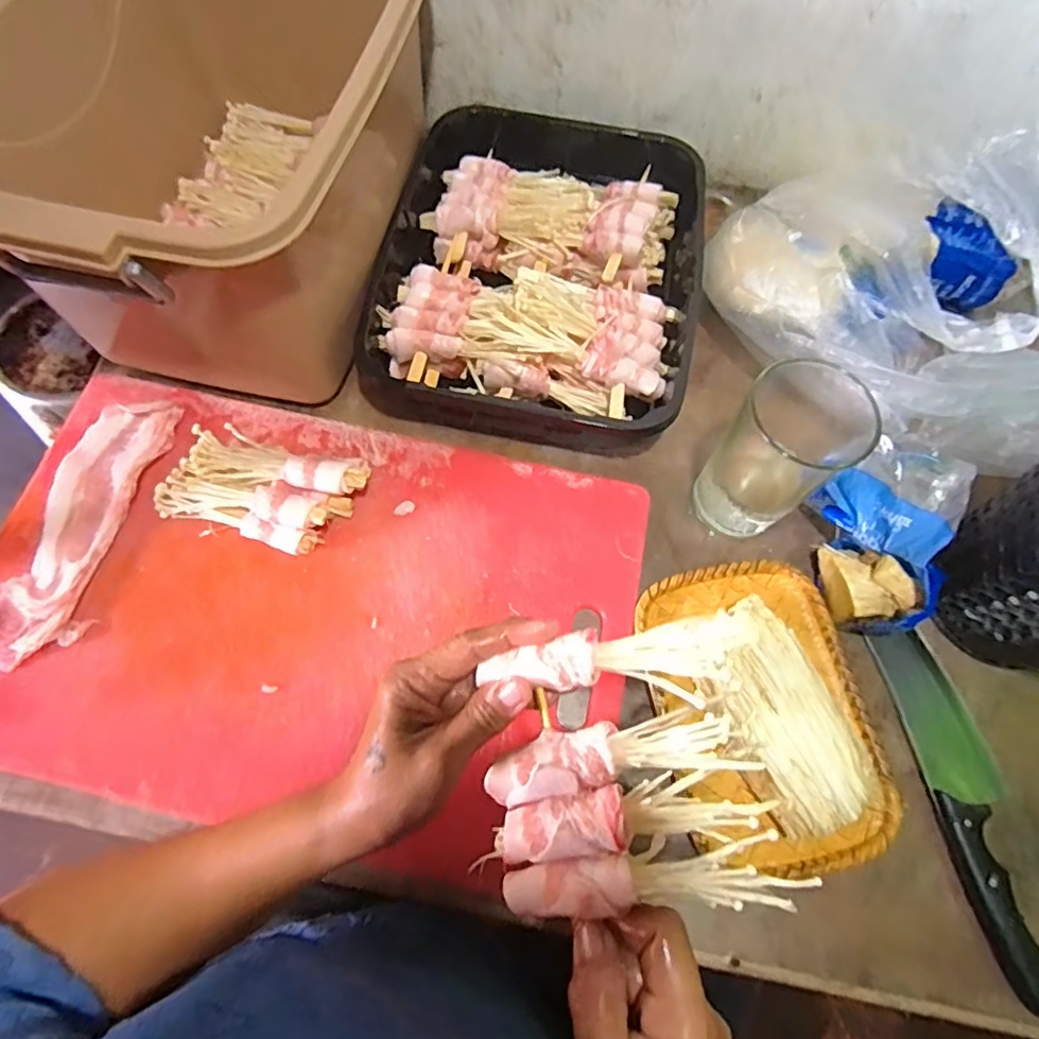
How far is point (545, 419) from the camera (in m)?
0.47
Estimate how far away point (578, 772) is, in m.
0.25
